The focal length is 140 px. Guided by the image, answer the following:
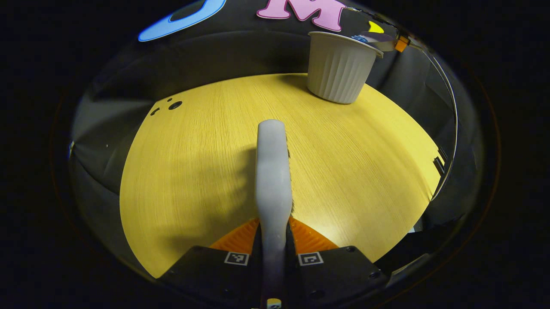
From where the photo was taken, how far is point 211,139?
0.24m

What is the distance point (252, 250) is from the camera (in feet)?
0.26

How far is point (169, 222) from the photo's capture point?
0.15 m

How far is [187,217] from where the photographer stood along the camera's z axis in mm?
156

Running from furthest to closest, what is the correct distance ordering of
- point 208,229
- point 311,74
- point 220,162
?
point 311,74 → point 220,162 → point 208,229

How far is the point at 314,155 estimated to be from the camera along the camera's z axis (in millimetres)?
225

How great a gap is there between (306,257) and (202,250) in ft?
0.24

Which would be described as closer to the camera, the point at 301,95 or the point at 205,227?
the point at 205,227

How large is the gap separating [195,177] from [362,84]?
0.47 meters

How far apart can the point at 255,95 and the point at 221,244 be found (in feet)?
1.19

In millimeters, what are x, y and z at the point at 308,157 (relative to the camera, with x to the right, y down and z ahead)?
(56, 0, 223)

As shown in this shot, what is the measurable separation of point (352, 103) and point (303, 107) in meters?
0.19

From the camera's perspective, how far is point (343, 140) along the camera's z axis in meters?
0.25

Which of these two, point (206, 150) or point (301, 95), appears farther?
point (301, 95)

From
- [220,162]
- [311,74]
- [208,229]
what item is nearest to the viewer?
[208,229]

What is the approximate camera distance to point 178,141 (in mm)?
234

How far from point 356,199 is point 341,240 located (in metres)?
0.08

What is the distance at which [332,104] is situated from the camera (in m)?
0.33

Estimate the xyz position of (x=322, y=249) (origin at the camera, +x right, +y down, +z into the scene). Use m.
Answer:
(0.036, 0.079, 0.076)

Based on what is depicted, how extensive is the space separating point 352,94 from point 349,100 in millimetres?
25

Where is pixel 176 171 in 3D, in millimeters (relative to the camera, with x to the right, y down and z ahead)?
(-170, 29, 195)

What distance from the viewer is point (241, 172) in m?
0.20

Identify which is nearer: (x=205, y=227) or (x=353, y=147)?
(x=205, y=227)
